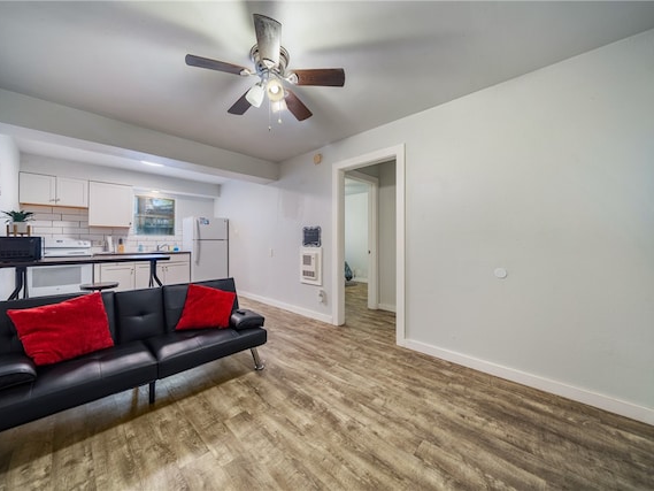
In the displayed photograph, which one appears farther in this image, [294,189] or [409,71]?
[294,189]

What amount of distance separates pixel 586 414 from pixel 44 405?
3.33 meters

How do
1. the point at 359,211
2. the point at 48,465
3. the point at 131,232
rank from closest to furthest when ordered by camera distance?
the point at 48,465, the point at 131,232, the point at 359,211

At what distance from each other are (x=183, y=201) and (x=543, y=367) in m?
6.82

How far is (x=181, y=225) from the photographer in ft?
19.5

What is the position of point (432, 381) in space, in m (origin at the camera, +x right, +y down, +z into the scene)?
(0.90, 1.16, 2.17)

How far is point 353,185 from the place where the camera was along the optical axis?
21.1 feet

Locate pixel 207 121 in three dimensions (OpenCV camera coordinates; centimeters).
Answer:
(-136, -141, 285)

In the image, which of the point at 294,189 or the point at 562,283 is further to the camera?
the point at 294,189

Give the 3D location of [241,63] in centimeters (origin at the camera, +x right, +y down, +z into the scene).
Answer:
(-66, -140, 195)

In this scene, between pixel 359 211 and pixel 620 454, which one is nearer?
pixel 620 454

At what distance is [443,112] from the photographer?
255cm

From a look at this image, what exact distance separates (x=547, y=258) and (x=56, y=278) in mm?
6004

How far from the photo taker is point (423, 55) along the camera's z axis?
1878 mm

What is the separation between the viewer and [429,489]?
1237 millimetres

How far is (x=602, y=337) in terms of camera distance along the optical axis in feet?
6.00

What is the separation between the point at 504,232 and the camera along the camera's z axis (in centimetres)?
223

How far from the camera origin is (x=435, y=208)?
2.62 m

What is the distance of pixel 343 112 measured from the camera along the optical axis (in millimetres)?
2681

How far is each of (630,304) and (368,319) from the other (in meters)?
2.65

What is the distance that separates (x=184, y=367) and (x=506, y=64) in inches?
132

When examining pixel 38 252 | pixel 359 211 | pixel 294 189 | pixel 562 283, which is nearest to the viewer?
pixel 562 283

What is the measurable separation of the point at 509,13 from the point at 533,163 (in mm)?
1087
